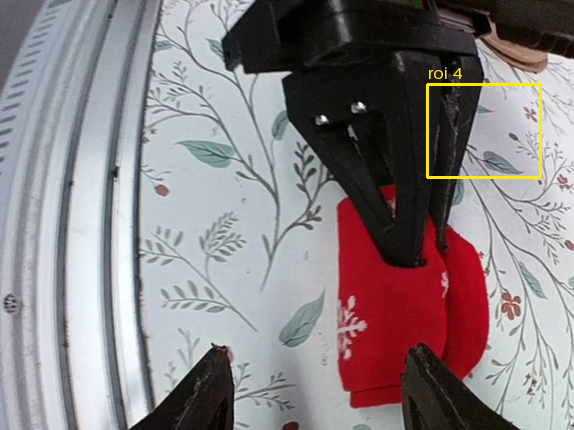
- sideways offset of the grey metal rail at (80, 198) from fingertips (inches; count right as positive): -5.0
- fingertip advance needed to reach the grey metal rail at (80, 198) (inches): 3.0
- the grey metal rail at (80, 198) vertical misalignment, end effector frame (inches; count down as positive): -0.6
